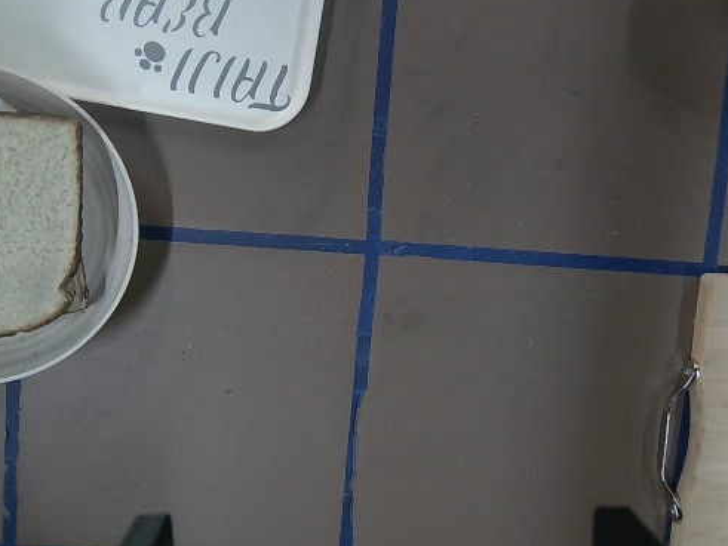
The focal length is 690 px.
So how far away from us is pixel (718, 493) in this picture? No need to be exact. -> Roughly 50 cm.
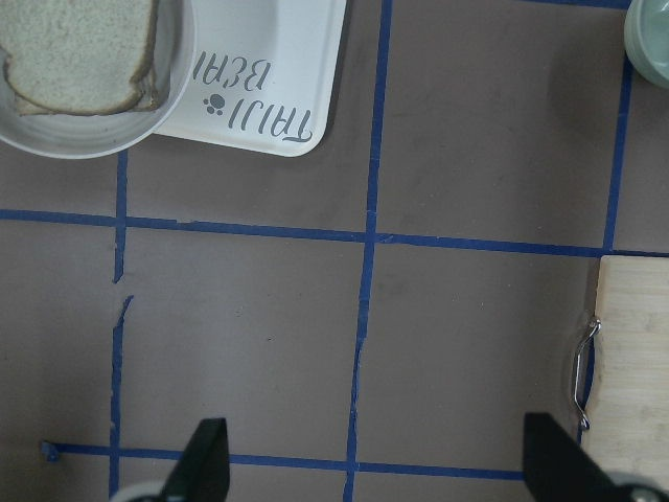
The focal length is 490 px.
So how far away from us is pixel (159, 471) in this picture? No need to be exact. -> Roughly 50 cm.
